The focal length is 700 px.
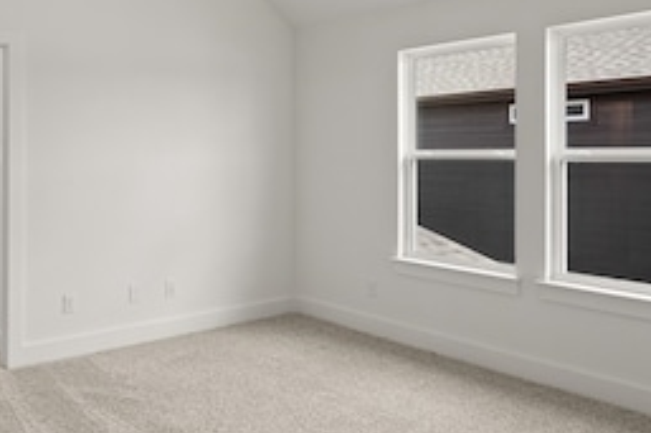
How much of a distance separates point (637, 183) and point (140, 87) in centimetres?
321

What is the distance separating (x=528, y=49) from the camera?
421 cm

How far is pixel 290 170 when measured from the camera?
18.5 feet

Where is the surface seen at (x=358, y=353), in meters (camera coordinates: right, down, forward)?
(0.17, 0.86, 4.68)

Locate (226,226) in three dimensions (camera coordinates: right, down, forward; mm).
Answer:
(-763, 66, 5157)

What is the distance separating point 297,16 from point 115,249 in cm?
228

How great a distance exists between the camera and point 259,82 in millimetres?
5302

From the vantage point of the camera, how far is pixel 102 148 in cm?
435

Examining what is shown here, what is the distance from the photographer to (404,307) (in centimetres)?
496

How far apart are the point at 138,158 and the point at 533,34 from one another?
254cm

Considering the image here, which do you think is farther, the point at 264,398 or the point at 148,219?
the point at 148,219

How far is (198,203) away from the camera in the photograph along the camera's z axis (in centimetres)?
494

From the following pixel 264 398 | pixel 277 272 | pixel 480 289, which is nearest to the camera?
pixel 264 398

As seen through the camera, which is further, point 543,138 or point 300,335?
point 300,335

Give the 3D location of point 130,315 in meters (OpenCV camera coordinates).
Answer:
(-1.33, 0.65, 4.60)

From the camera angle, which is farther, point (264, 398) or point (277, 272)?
point (277, 272)

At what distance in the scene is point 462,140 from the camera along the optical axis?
15.9 feet

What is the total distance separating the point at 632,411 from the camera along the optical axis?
3905mm

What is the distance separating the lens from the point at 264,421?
3.48 metres

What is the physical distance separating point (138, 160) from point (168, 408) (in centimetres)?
174

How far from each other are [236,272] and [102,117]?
62.8 inches

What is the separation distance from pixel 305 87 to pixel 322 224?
1080 mm

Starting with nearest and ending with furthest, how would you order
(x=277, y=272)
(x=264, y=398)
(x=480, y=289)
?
(x=264, y=398) → (x=480, y=289) → (x=277, y=272)
